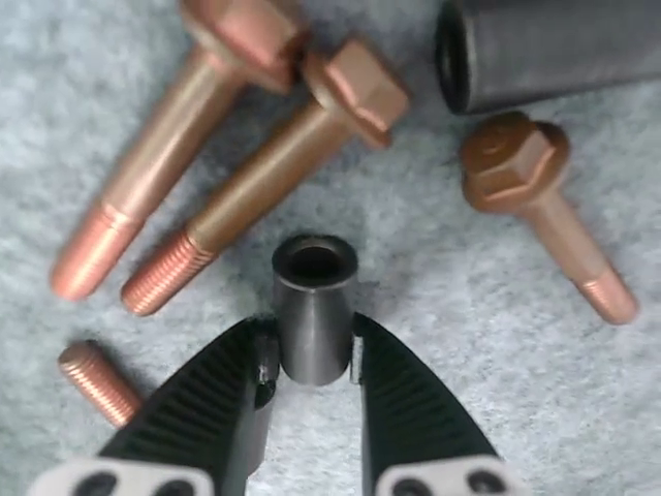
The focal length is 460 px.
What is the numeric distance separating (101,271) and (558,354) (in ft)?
0.417

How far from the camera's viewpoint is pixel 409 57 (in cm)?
8.3

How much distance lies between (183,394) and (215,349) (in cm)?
1.4

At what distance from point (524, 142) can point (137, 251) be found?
0.081m

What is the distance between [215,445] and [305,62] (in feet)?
0.217

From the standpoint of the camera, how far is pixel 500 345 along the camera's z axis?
13.6 cm

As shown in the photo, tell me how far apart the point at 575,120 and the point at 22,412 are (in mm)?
160

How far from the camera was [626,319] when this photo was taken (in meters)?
0.122

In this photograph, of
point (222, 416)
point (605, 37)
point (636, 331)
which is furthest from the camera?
point (636, 331)

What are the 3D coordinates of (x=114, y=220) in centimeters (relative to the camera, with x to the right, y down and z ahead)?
(-4.1, -0.5, 8.6)

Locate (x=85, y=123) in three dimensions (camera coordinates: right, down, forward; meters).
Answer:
(-0.046, -0.022, 0.084)

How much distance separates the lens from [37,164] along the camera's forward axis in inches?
3.46

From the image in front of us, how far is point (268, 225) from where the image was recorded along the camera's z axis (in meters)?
0.102

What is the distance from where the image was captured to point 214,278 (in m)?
0.109

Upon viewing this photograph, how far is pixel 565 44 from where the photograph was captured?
68 mm

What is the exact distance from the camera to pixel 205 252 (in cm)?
9.2

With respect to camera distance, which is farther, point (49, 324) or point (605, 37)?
point (49, 324)

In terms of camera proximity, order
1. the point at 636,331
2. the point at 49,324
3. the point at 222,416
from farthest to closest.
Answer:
1. the point at 636,331
2. the point at 49,324
3. the point at 222,416

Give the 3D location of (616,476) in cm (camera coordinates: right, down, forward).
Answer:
(11.8, 9.8, 19.9)

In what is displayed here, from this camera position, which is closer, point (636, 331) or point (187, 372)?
point (187, 372)

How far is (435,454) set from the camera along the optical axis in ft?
0.270

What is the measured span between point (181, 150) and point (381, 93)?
1.36 inches
